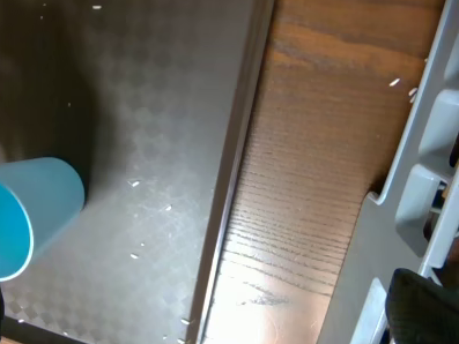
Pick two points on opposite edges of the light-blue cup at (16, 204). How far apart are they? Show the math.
Real span ≈ 6.6 cm
Edges: (2, 164), (36, 256)
Span in pixels = √((36 − 2)² + (256 − 164)²) = 98 px
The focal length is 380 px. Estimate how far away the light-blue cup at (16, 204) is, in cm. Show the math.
Depth = focal length × real span / span in pixels = 380 × 6.6 / 98 = 25.6 cm
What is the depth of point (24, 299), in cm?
35.8
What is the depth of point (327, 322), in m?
0.29
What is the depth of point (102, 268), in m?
0.33
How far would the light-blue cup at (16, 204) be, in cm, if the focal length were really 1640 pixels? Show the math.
Depth = focal length × real span / span in pixels = 1640 × 6.6 / 98 = 110.4 cm
